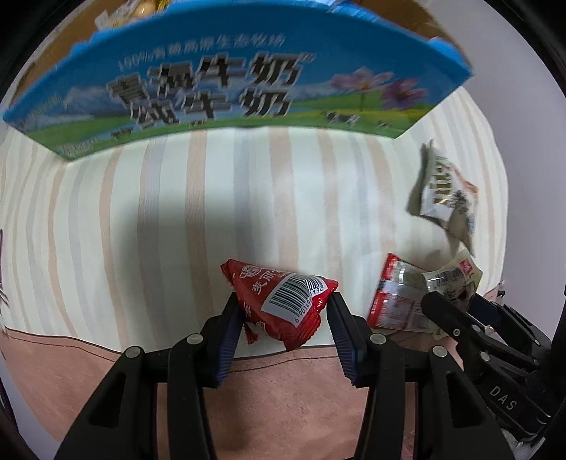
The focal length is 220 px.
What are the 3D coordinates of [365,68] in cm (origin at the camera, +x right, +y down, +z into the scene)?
(5.0, -10.9, 9.8)

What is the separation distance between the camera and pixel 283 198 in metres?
0.17

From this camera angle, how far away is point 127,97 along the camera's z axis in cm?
9.4

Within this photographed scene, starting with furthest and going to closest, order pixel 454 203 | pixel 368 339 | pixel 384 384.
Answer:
pixel 454 203 → pixel 368 339 → pixel 384 384

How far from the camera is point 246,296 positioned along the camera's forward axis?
106 millimetres

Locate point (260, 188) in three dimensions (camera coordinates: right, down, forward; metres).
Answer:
(-0.019, -0.042, 0.164)

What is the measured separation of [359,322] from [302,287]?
0.108 feet

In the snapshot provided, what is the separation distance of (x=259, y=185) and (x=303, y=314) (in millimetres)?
106

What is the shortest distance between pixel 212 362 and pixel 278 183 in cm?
13.4

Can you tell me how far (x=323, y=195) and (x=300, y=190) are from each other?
0.02 metres

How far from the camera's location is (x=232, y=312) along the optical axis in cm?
9.9

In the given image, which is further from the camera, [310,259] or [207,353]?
[310,259]

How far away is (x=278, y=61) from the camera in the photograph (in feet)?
0.31

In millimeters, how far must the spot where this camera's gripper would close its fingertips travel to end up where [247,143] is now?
126

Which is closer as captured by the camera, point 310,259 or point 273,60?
point 273,60

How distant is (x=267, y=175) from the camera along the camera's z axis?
0.540ft

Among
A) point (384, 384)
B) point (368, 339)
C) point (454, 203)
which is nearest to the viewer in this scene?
point (384, 384)

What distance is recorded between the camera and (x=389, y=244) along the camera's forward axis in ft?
0.57

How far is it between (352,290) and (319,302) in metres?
0.07

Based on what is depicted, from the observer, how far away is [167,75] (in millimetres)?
88

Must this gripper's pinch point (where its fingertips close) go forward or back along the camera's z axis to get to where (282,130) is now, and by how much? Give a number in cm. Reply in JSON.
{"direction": "forward", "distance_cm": 3.9}

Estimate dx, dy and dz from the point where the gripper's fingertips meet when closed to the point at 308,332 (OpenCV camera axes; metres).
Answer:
(0.010, 0.006, -0.036)

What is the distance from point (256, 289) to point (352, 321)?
0.05 metres

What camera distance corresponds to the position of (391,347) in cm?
6.8

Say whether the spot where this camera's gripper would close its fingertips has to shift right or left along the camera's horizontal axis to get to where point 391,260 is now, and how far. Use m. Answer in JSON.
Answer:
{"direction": "right", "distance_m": 0.090}

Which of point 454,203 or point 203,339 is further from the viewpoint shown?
point 454,203

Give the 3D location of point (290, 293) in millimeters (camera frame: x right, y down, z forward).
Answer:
(2, 24, 104)
